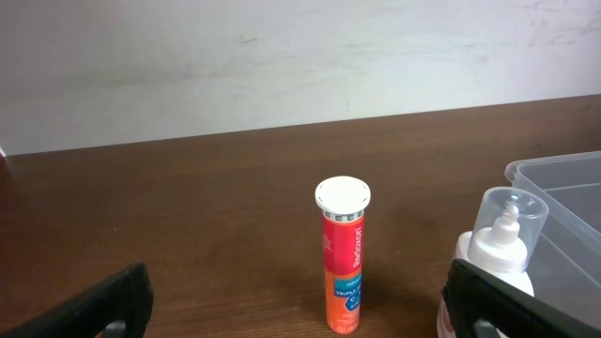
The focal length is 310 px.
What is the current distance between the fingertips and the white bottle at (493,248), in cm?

15.1 cm

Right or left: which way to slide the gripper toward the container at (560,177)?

right

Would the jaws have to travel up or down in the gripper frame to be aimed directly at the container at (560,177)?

down

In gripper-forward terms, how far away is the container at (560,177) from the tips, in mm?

166 mm

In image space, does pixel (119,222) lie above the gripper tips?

yes

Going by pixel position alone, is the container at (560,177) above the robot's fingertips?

yes

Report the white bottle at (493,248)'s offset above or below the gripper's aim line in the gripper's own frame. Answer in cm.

down: 5.4 cm

